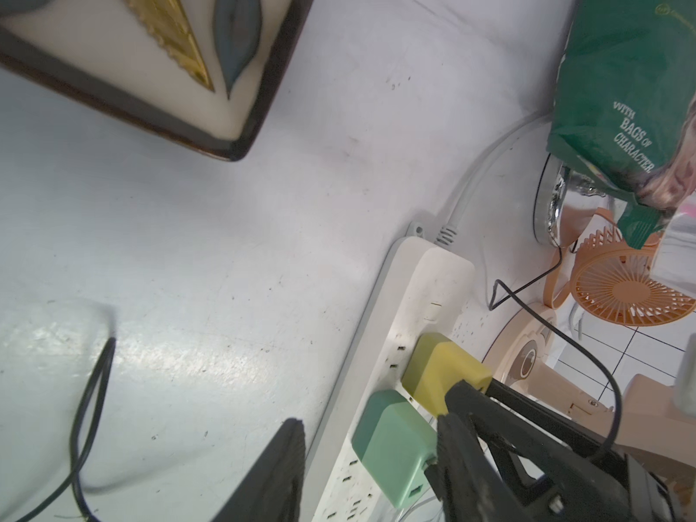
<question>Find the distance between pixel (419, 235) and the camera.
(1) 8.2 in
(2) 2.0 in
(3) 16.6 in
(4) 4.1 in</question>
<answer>1</answer>
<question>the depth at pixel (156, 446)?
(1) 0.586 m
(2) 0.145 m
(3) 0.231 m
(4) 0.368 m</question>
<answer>2</answer>
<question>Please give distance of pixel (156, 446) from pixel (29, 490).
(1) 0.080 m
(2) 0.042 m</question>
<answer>2</answer>
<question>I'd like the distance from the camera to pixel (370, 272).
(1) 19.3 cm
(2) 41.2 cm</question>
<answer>1</answer>
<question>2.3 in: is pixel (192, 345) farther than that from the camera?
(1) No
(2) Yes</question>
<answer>2</answer>
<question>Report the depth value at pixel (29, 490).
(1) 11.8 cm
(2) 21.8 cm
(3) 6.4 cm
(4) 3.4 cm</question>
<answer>1</answer>
